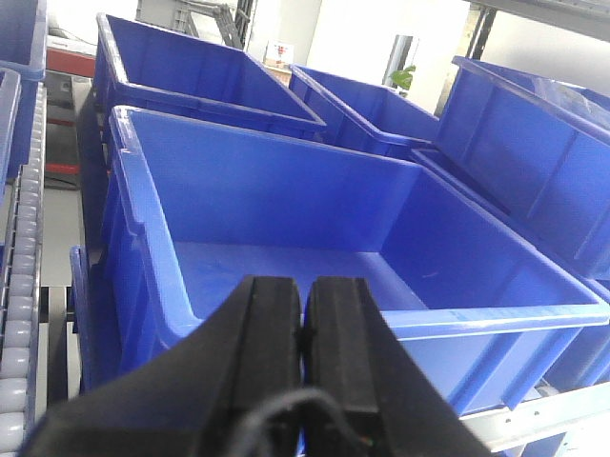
shallower of the surface at (573, 417) and the box at (107, 276) = box at (107, 276)
the surface at (474, 239) depth (mm) = 650
greater camera distance (the surface at (349, 128), the surface at (552, 394)) = surface at (349, 128)
more distant of the surface at (106, 123) / the surface at (265, 82) = surface at (265, 82)
camera range to the surface at (149, 38) (mm) = 1011
